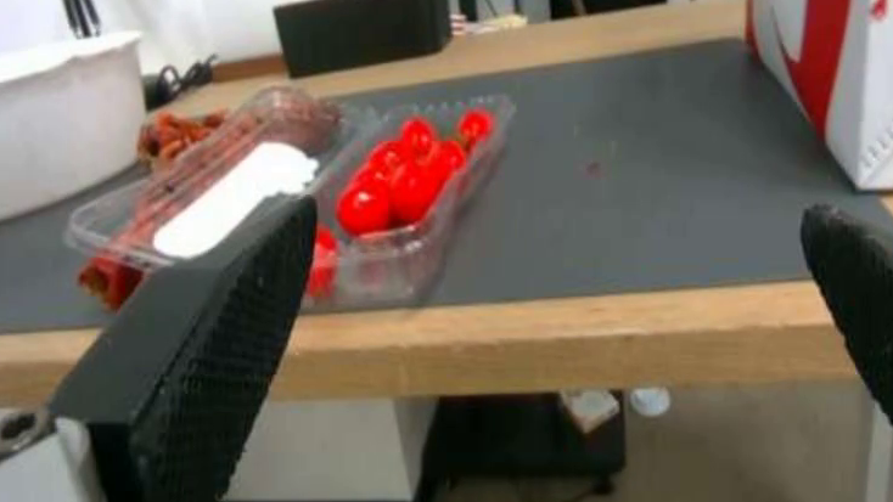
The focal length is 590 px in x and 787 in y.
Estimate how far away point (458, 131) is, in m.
0.428
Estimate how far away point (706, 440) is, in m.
1.273
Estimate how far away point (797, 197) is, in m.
0.305
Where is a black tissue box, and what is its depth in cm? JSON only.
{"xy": [385, 23], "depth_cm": 80.8}
